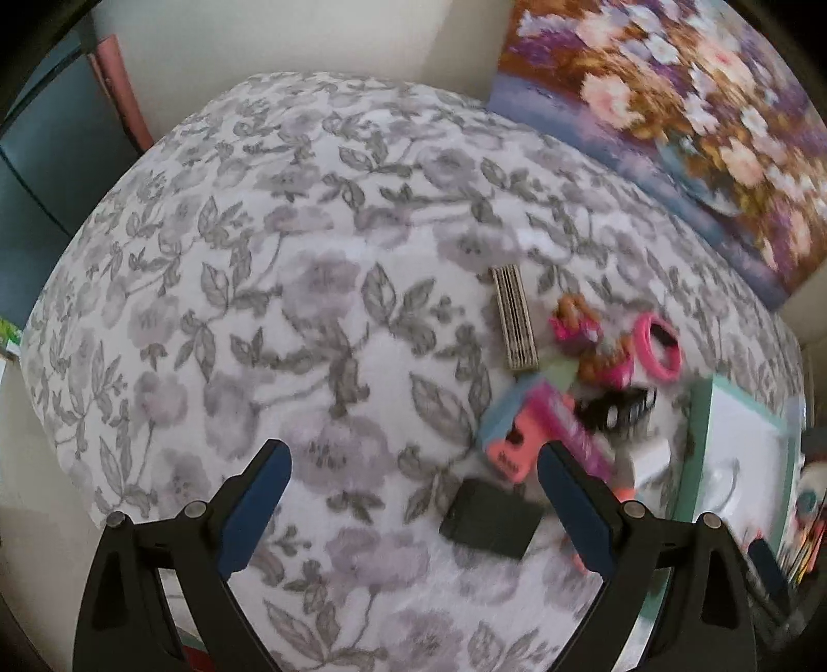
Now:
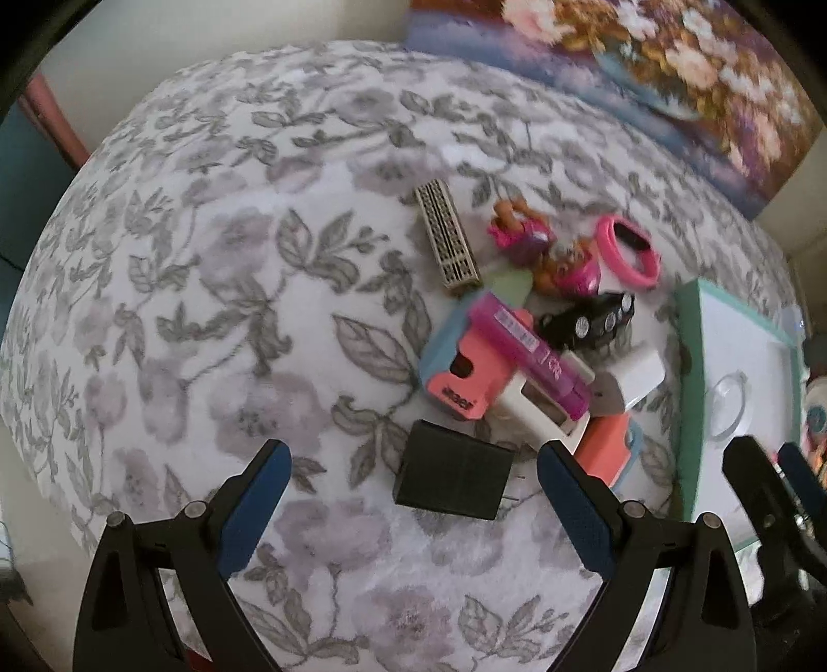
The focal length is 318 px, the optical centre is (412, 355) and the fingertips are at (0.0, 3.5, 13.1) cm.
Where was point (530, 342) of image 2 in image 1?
[570, 424]
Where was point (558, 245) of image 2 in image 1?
[604, 344]
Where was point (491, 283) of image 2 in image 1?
[546, 369]
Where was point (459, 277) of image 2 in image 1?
[522, 360]
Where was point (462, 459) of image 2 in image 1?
[498, 507]
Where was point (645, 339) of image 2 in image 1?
[659, 428]
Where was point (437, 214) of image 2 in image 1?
[509, 298]
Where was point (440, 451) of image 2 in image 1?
[481, 499]
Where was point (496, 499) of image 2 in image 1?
[522, 546]
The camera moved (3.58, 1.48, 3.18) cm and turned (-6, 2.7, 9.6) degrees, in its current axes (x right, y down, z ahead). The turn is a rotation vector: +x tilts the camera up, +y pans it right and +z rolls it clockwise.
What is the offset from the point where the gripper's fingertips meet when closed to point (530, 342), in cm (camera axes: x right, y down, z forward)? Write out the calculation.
In image 1: (570, 424)
Lens distortion: too large to triangulate
Estimated depth ≈ 15.1 cm
Right of the camera ≈ 5.9 cm
Down from the camera ≈ -0.6 cm
From the fingertips = (right, down, depth) − fingertips = (5.9, -0.6, 15.1) − (0.0, 3.5, 13.1) = (5.9, -4.1, 2.0) cm
Is that point where the fingertips would close? no
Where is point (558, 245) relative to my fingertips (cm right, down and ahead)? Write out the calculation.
In image 1: (604, 344)
Lens distortion: too large to triangulate
Estimated depth ≈ 16.6 cm
Right of the camera ≈ 8.7 cm
Down from the camera ≈ -6.5 cm
From the fingertips = (right, down, depth) − fingertips = (8.7, -6.5, 16.6) − (0.0, 3.5, 13.1) = (8.7, -10.0, 3.5) cm
Is that point where the fingertips would close? no
